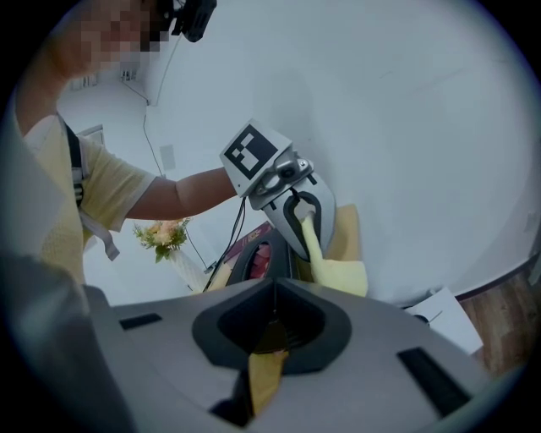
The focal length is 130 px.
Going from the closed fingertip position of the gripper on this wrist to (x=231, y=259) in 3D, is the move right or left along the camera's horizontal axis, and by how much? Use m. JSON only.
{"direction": "left", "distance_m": 0.147}

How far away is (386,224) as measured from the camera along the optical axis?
32.8cm

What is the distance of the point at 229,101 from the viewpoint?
1.308 ft

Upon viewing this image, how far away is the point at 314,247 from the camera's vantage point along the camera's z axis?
13.9cm

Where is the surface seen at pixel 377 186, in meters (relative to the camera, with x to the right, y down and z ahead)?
(0.295, -0.084, 0.303)

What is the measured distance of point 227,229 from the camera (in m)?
0.817

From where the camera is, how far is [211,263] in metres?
0.968

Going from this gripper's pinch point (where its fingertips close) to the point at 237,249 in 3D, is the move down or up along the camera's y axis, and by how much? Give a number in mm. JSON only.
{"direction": "down", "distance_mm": 77}

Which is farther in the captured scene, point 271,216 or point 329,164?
point 329,164

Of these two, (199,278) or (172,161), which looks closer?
(199,278)

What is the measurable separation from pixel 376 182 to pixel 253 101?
1.589 ft

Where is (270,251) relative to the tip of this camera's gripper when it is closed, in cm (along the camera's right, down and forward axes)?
(0.0, 0.7, 10.3)

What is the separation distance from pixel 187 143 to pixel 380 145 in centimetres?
96.1

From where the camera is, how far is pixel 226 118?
1.465ft

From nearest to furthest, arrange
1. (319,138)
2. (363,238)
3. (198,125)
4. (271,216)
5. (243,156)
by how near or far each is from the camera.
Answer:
(243,156) < (271,216) < (319,138) < (363,238) < (198,125)

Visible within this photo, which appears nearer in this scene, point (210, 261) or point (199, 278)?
point (199, 278)

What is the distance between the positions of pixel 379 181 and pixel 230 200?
0.649m

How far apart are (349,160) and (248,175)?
31.3 cm

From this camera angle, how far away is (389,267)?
0.374m

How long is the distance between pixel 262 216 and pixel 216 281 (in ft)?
1.095

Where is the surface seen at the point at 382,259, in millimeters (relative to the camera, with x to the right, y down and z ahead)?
(404, 163, 379)

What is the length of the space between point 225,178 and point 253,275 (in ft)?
0.609

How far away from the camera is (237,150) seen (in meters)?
0.147

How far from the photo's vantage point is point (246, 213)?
2.089 ft

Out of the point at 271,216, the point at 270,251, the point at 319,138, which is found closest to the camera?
the point at 271,216

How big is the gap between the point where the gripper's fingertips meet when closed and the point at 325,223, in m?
0.095

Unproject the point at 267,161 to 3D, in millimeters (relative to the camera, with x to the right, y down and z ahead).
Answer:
(-8, -64, 145)
